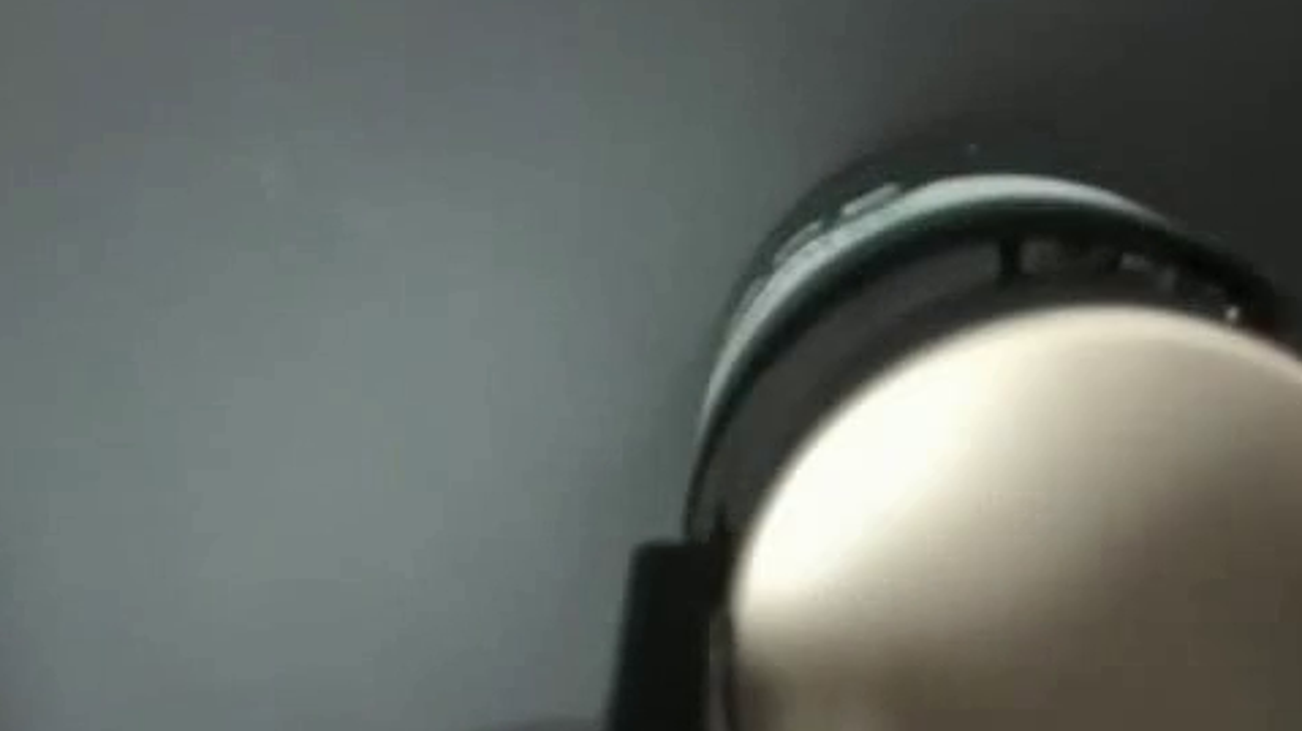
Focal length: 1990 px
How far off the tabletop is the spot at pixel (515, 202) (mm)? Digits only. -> 0
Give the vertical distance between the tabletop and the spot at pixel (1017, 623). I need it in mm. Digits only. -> 115
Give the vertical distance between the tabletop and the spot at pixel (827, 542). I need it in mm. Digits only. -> 115
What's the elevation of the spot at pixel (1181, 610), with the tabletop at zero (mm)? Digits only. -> 114
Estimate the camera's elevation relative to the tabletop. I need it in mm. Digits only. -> 260
